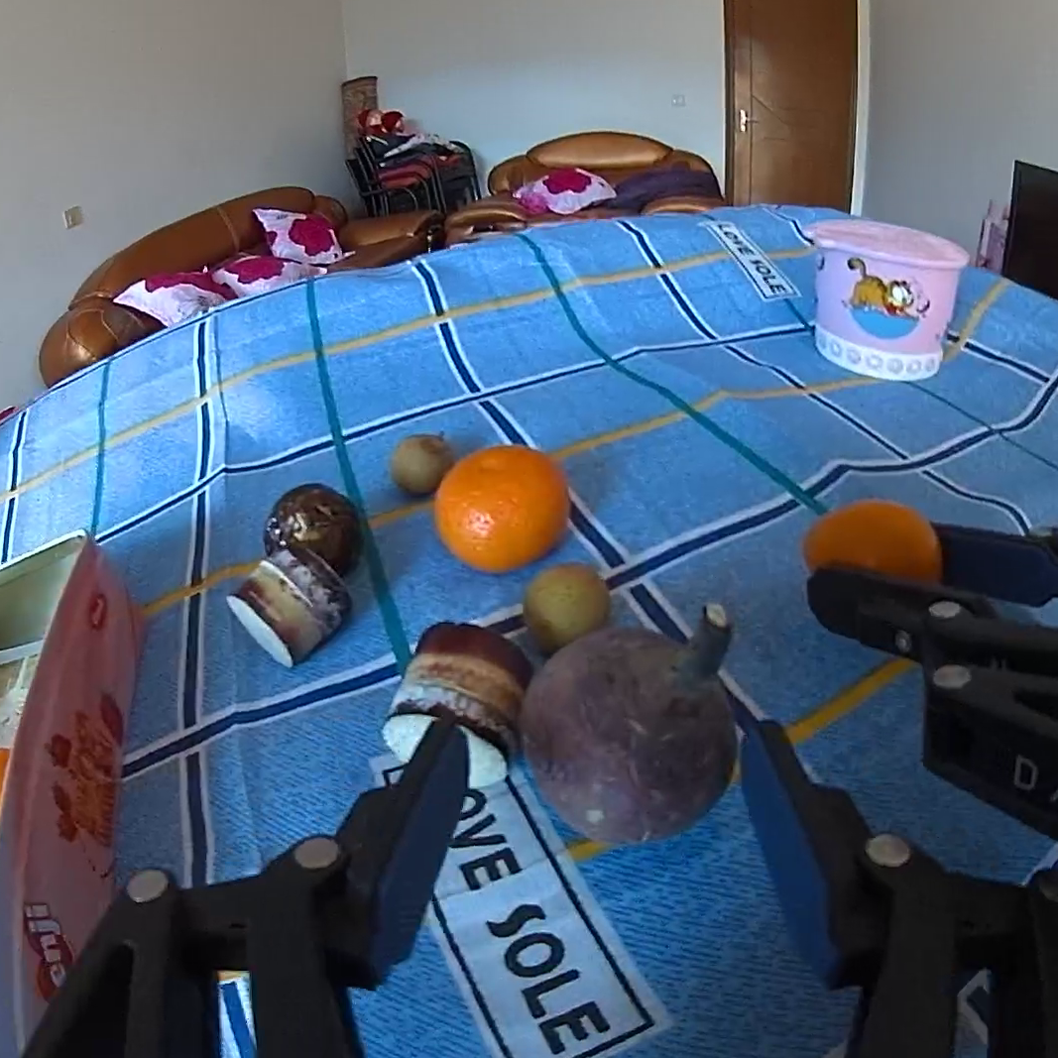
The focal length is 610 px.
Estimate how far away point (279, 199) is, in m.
2.389
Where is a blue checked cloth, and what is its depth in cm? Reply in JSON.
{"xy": [167, 449], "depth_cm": 27.8}
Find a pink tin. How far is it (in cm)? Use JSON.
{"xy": [882, 280], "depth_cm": 28.4}
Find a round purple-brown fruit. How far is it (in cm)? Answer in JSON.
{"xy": [630, 736], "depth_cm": 11.3}
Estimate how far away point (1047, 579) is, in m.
0.128
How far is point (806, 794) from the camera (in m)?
0.085
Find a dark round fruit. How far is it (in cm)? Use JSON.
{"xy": [310, 517], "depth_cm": 19.1}
